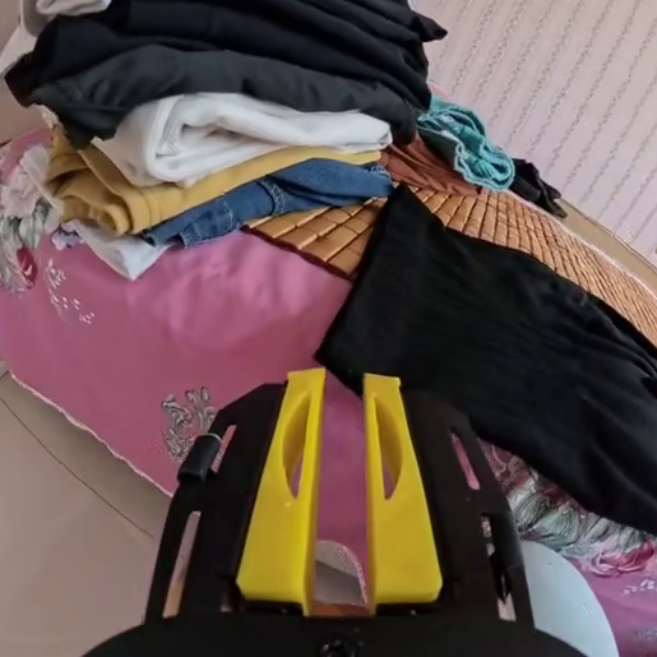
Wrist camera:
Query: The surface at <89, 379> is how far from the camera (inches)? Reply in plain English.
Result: The z-distance from the camera to the surface at <89, 379> is 18.5 in.
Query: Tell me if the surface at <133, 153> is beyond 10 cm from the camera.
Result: Yes.
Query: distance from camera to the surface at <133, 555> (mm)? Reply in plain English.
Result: From where the picture was taken, the surface at <133, 555> is about 662 mm away.
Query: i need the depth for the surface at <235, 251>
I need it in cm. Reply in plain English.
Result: The surface at <235, 251> has a depth from the camera of 37.6 cm.
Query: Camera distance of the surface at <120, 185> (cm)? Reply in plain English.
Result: Along the camera's viewing axis, the surface at <120, 185> is 28.2 cm out.
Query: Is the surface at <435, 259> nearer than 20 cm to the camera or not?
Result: No.
